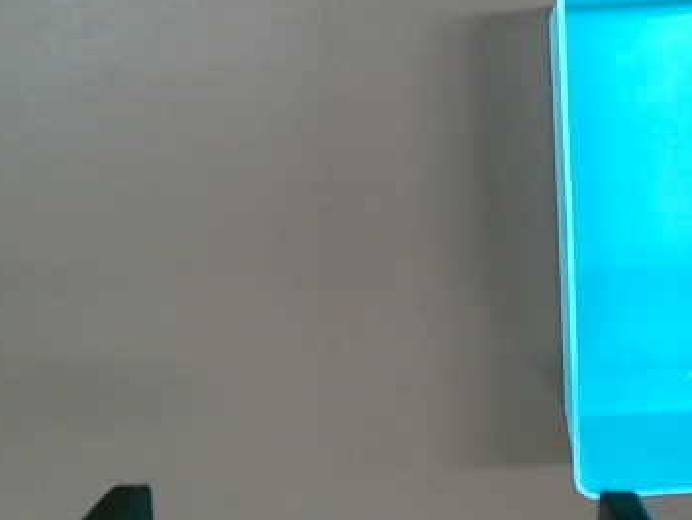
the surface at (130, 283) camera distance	57.9 centimetres
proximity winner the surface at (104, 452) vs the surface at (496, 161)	The surface at (496, 161)
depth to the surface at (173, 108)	54.8 centimetres
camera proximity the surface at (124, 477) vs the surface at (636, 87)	The surface at (636, 87)
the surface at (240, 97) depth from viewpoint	54.0 centimetres
